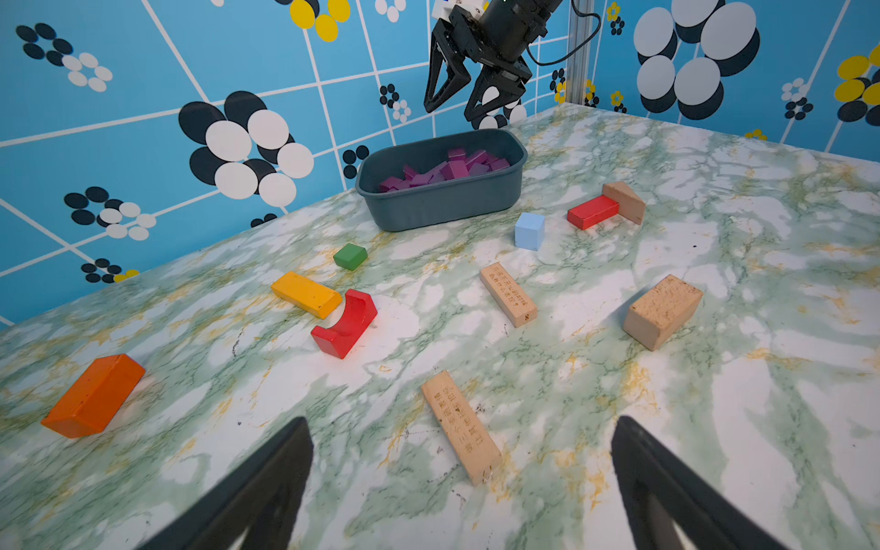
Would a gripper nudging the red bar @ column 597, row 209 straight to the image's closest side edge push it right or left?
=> right
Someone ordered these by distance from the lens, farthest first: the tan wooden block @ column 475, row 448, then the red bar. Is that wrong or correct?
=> wrong
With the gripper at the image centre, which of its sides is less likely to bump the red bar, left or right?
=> left
